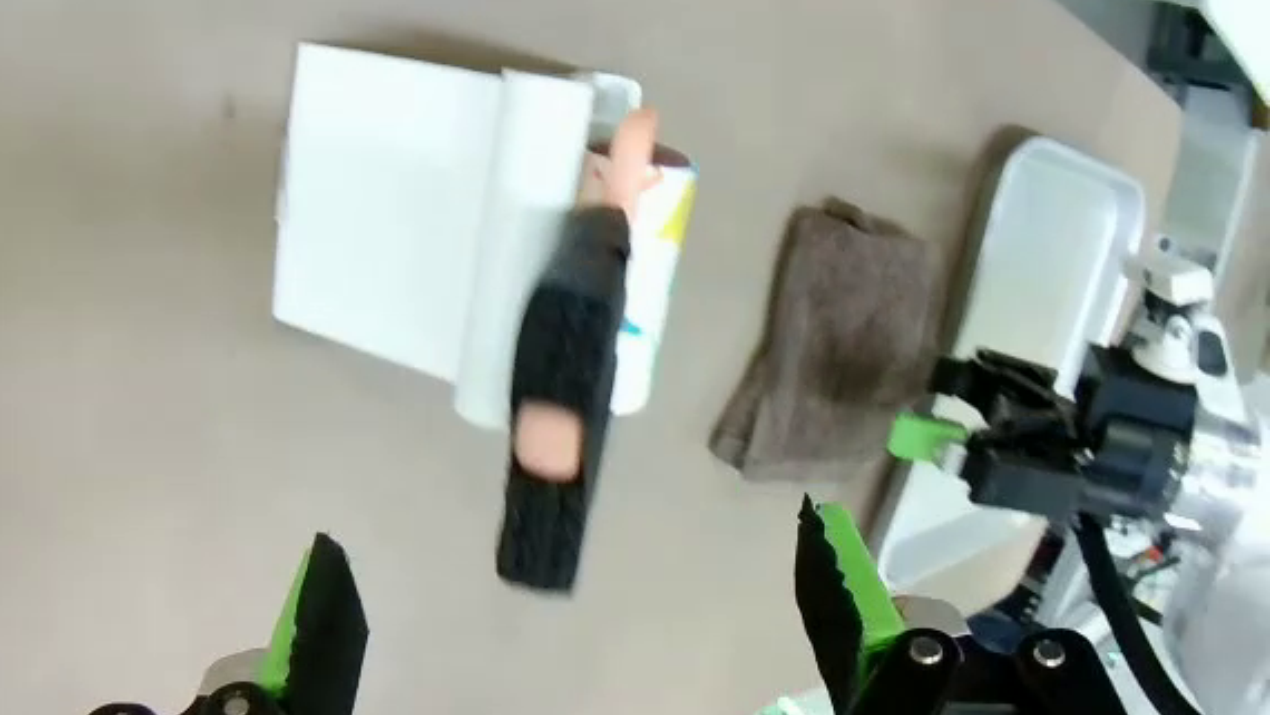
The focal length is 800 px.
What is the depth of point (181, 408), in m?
0.283
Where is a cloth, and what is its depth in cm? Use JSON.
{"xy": [847, 350], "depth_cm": 43.3}
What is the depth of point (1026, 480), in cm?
34.6
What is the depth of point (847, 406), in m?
0.448
